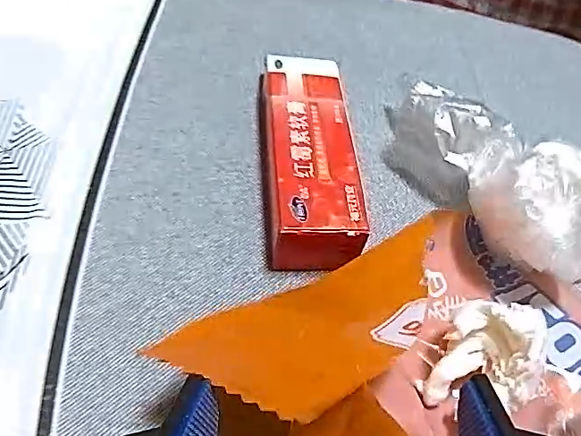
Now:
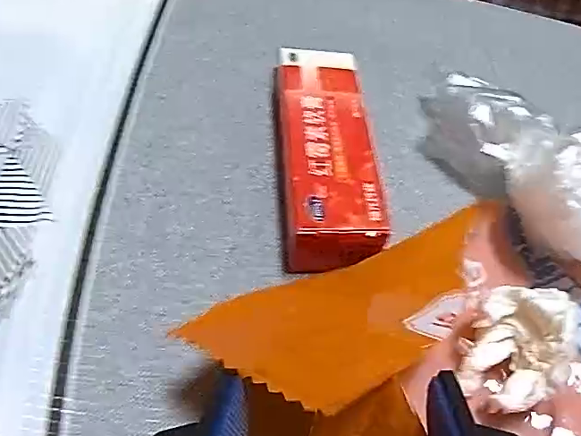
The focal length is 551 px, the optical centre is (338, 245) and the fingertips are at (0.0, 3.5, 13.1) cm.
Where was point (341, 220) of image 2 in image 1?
[322, 220]
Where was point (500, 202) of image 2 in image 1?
[462, 211]
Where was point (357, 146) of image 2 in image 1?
[338, 150]
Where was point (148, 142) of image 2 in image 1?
[139, 144]
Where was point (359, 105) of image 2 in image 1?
[342, 110]
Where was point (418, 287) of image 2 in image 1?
[385, 297]
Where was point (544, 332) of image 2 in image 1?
[513, 348]
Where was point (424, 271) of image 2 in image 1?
[389, 281]
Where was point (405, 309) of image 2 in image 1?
[372, 318]
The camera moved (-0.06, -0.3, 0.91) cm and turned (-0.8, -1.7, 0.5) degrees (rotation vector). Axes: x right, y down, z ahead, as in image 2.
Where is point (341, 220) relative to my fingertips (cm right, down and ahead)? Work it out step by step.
Same point in image 1: (322, 220)
Lens distortion: small
With the camera's turn undone = (322, 220) rotated by (0.8, 1.7, -0.5) degrees = (338, 212)
Disparity in y = 212 - 220 = -8 px, too small to triangulate
Depth ~ 18.7 cm
Right of the camera = (x - centre x) * depth / focal length = (341 - 338) * 18.7 / 551 = 0.1 cm
Down from the camera = (y - centre y) * depth / focal length = (220 - 245) * 18.7 / 551 = -0.8 cm
Offset = (right, down, depth) - fingertips = (0.1, -0.8, 18.7) - (0.0, 3.5, 13.1) = (0.1, -4.3, 5.6) cm
Would the fingertips close on that exact spot? no
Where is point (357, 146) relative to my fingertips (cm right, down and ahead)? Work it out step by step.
Same point in image 1: (338, 150)
Lens distortion: small
With the camera's turn undone = (338, 150) rotated by (0.8, 1.7, -0.5) degrees = (354, 142)
Disparity in y = 142 - 146 = -4 px, too small to triangulate
Depth ~ 21.0 cm
Right of the camera = (x - centre x) * depth / focal length = (357 - 338) * 21.0 / 551 = 0.7 cm
Down from the camera = (y - centre y) * depth / focal length = (146 - 245) * 21.0 / 551 = -3.8 cm
Offset = (right, down, depth) - fingertips = (0.7, -3.8, 21.0) - (0.0, 3.5, 13.1) = (0.7, -7.3, 7.9) cm
Would the fingertips close on that exact spot? no
